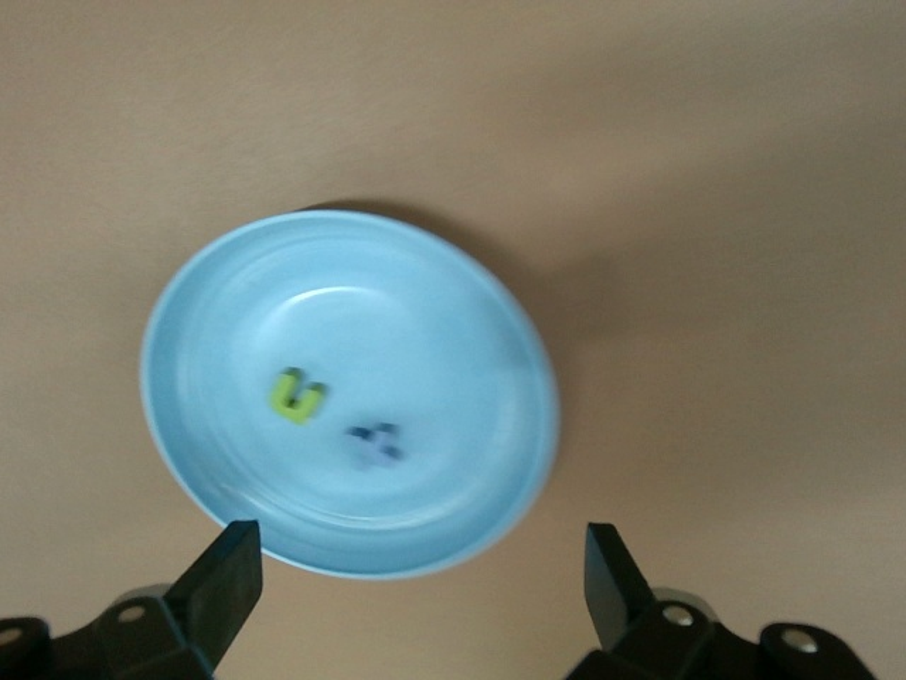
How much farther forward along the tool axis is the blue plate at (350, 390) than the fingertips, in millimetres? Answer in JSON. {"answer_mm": 121}
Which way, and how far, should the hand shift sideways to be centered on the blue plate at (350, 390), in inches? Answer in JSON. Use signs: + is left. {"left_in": 1.8}
